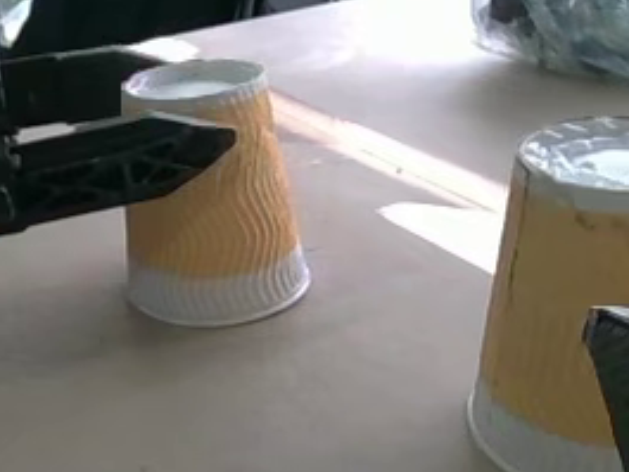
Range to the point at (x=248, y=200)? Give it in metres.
0.33 m
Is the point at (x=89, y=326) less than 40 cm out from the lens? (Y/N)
Y
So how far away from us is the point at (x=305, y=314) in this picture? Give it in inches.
14 in
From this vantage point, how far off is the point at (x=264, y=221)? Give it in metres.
0.33 m
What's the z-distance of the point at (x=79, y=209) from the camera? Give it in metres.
0.30 m
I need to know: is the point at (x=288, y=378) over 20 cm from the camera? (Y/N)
Y
